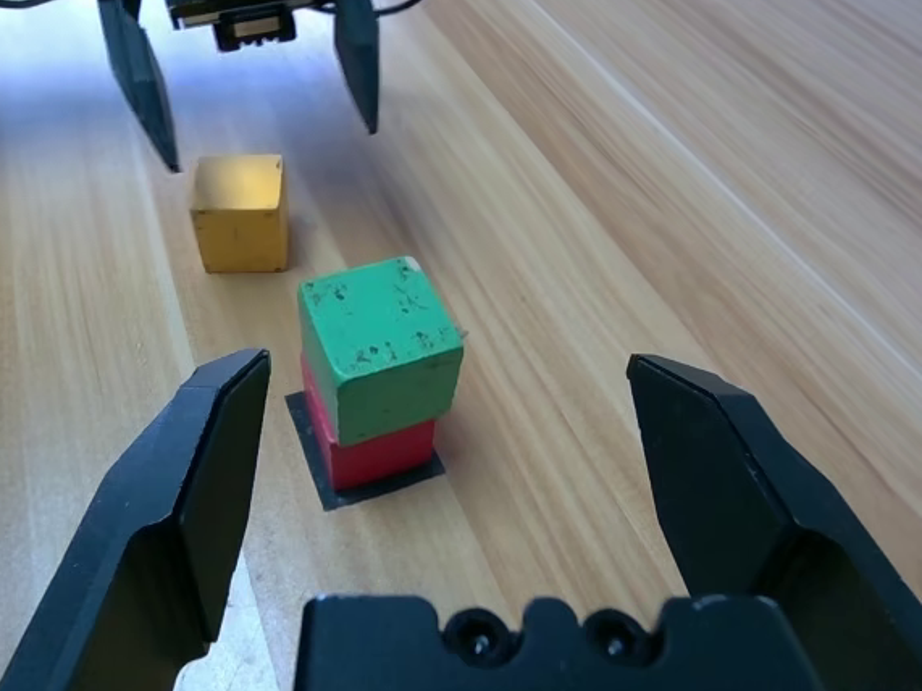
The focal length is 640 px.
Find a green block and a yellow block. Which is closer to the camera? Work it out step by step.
Green block: pixel (381, 344), depth ≈ 19.1 cm
Yellow block: pixel (239, 215), depth ≈ 27.8 cm
Comparison: 19.1 < 27.8
Answer: green block
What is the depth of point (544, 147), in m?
0.380
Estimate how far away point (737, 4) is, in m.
0.494
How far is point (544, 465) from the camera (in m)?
0.254
